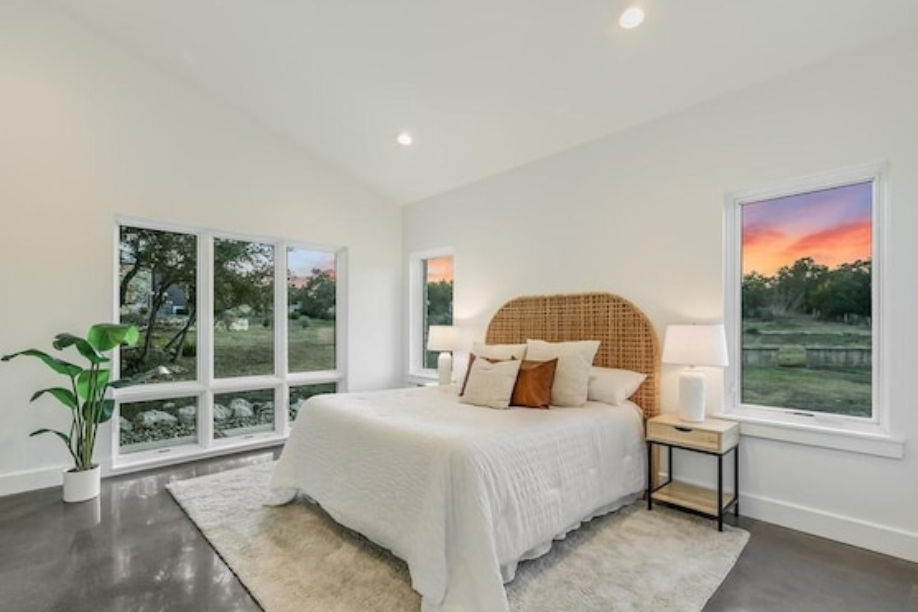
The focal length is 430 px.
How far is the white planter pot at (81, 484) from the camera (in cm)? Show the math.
Edges: (62, 484), (100, 484)
Physical span ≈ 26.5 cm
Apparent span = 100 - 62 = 38 px
Distance from the camera = focal length · physical span / apparent span = 430 · 26.5 / 38 = 299.9 cm
